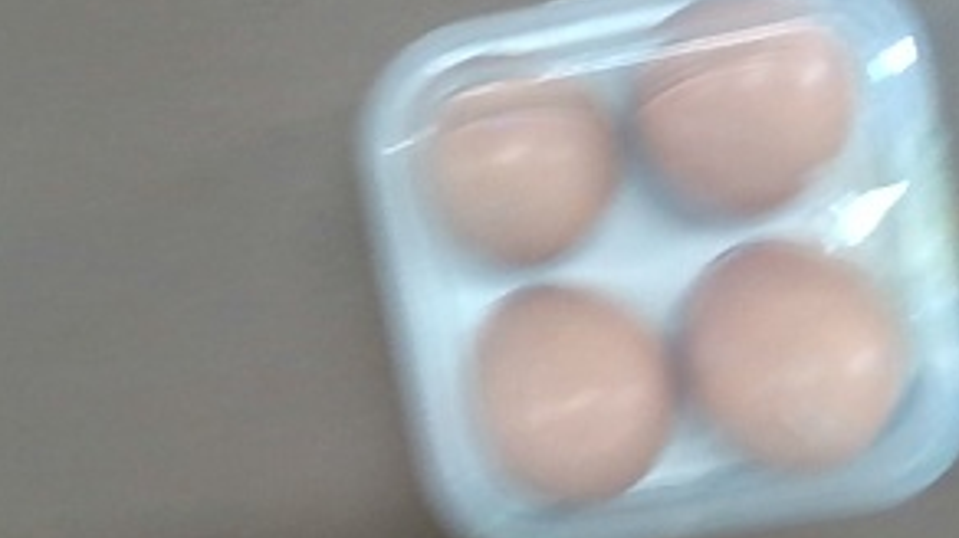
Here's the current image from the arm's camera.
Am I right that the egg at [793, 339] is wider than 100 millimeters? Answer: no
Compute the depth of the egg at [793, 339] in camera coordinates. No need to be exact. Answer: Approximately 227 millimeters.
